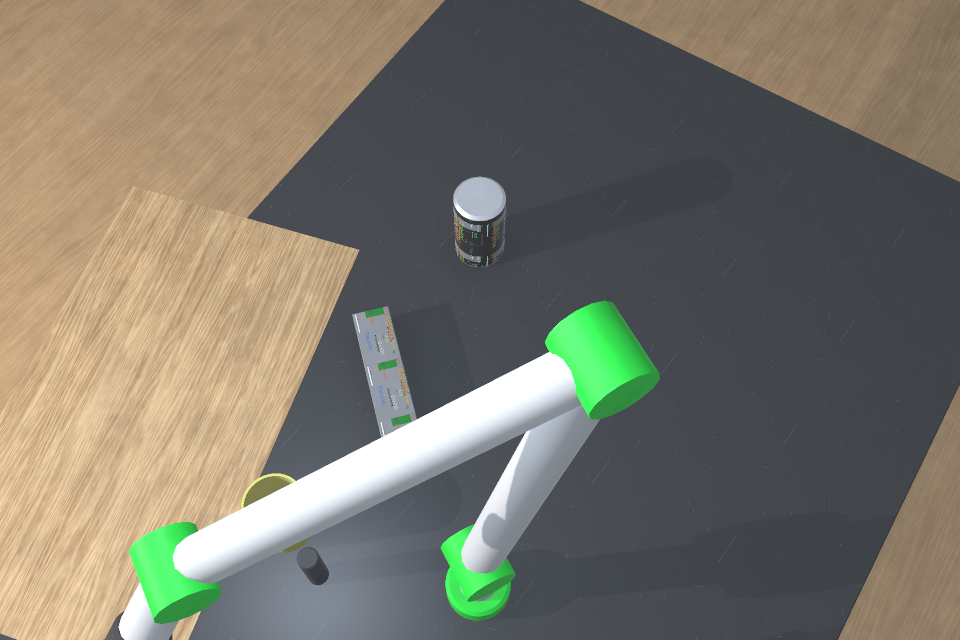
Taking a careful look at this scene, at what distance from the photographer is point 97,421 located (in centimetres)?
122.0

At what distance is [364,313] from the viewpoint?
1.25 meters

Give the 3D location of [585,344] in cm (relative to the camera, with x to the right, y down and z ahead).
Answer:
(7.0, 1.6, 65.4)

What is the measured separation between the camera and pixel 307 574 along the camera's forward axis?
3.549 feet

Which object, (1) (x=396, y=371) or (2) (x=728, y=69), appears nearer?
(1) (x=396, y=371)

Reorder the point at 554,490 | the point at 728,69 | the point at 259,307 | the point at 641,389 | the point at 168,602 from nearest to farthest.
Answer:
1. the point at 641,389
2. the point at 168,602
3. the point at 554,490
4. the point at 259,307
5. the point at 728,69

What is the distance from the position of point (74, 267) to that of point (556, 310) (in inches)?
47.40

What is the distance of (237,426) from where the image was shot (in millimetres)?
1217

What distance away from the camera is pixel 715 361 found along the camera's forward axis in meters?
1.26

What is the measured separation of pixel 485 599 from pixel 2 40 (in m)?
1.93

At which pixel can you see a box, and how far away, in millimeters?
(384, 369), 1213 millimeters

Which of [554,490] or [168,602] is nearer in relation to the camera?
[168,602]

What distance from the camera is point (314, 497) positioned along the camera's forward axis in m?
0.73

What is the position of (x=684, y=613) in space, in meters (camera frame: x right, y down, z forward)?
(0.232, 0.332, 1.116)

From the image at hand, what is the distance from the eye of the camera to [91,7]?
93.07 inches

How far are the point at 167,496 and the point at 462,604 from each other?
38.0cm

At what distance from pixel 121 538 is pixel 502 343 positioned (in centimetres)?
51.5

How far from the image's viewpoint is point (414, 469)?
0.70 m
